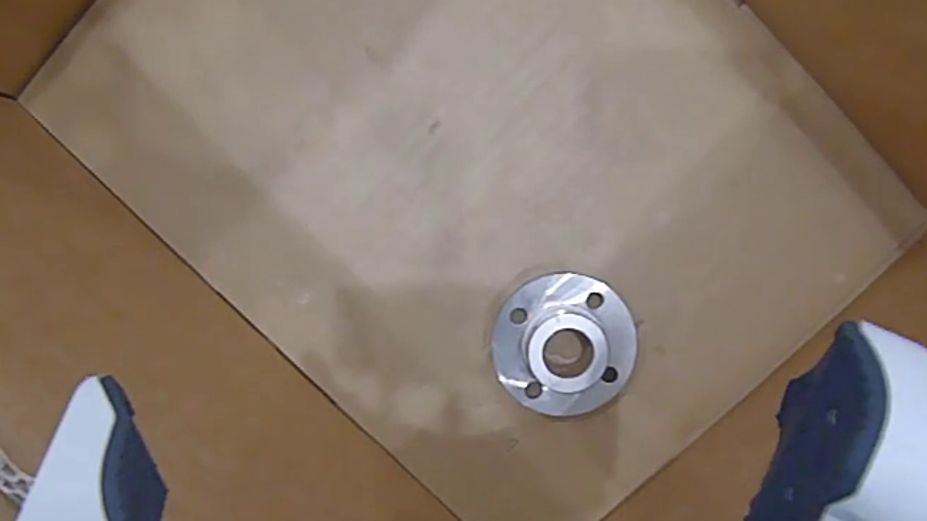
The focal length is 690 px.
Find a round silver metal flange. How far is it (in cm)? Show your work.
Position in the image: (564, 337)
Opposite edges: (492, 344), (636, 344)
Size in the image = 636 - 492 = 144 px
Real size ≈ 5.7 cm
Distance from the camera = focal length * real size / size in the image = 690 * 5.7 / 144 = 27.3 cm
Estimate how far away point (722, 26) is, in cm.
24.7
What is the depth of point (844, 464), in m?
0.084
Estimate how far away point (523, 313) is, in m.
0.272
